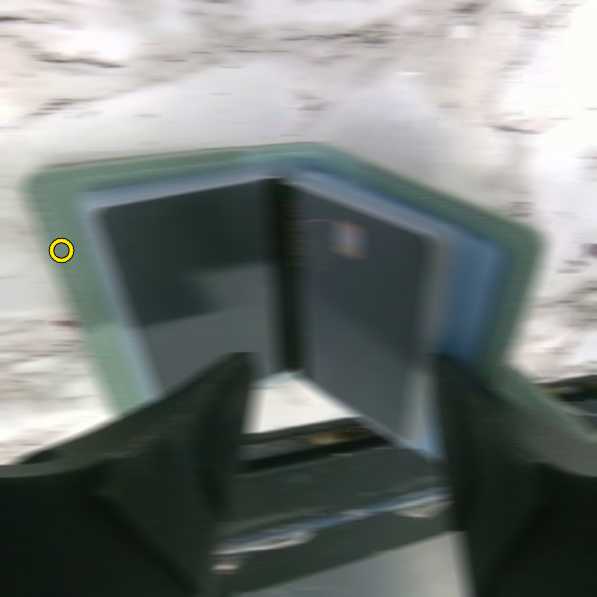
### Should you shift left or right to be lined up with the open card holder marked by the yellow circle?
left

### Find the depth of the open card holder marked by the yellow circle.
13.8cm

